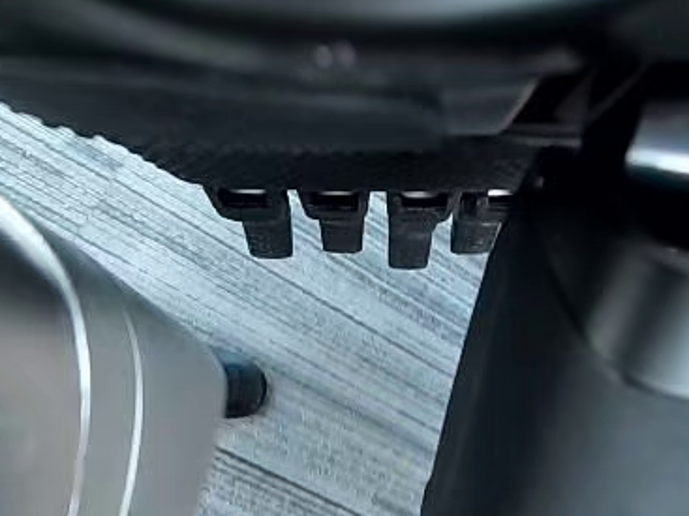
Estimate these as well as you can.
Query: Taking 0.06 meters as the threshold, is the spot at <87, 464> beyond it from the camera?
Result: yes
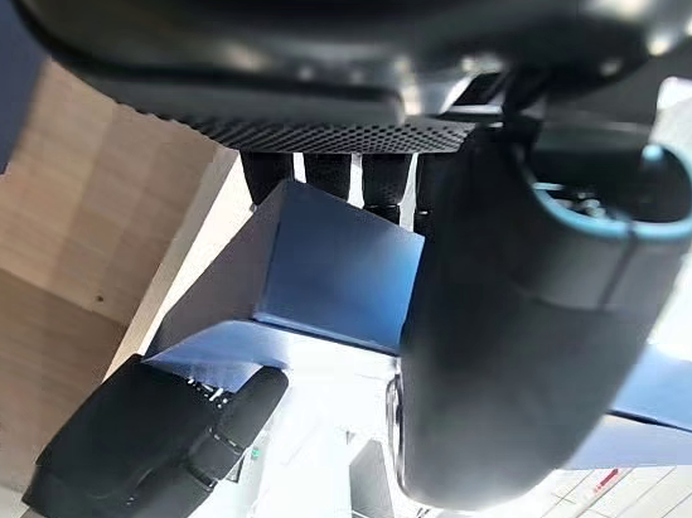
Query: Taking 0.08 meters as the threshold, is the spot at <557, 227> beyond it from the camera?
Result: no
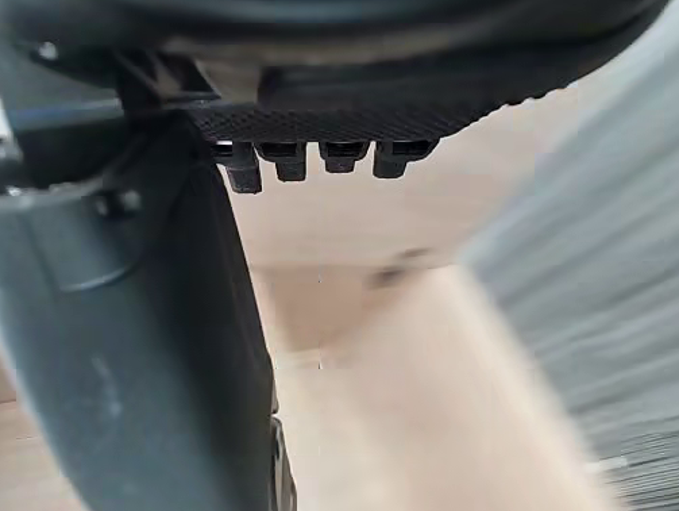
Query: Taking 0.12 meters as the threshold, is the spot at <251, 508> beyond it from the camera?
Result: no
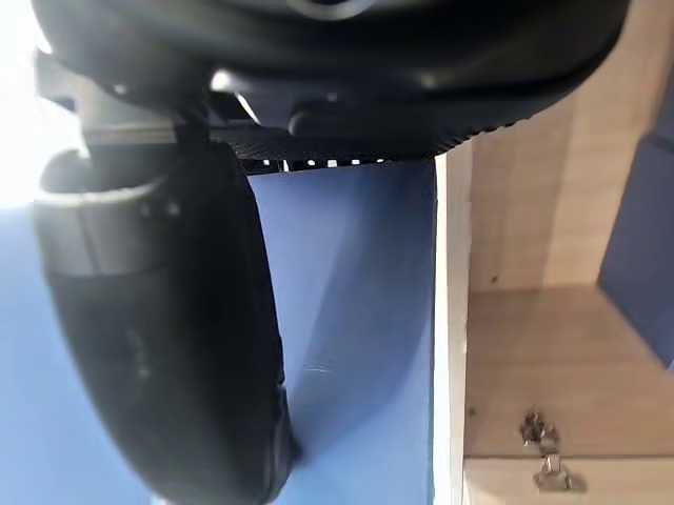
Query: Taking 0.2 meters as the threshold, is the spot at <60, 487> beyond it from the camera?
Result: no
